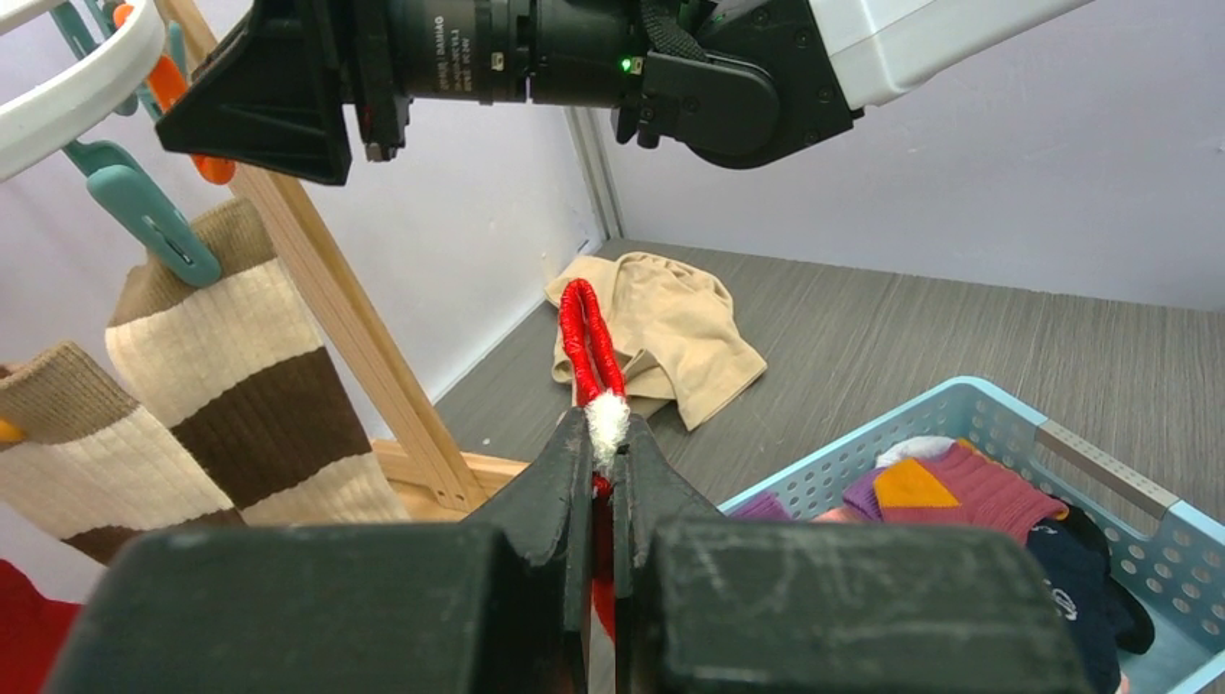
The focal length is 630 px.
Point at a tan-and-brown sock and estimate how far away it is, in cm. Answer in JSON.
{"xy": [104, 480], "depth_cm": 20.5}
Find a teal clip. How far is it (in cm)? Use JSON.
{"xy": [120, 187], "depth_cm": 20.3}
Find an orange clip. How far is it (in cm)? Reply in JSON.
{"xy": [168, 83], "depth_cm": 27.1}
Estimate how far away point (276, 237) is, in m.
0.406
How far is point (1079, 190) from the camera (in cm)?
58.0
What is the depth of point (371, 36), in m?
0.234
